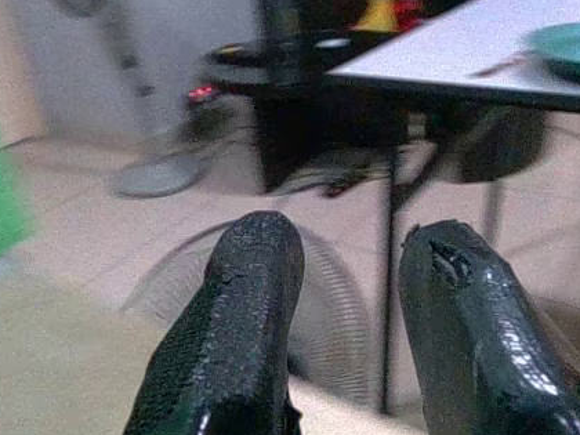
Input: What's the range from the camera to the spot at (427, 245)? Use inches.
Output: 3.3 inches
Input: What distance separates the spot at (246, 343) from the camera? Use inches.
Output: 2.5 inches
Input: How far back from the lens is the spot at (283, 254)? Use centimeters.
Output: 8.3 centimeters
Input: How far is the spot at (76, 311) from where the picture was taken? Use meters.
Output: 0.412 meters
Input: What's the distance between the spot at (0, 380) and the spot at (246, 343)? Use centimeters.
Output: 36.2 centimeters
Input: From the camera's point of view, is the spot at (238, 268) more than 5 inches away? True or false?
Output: False
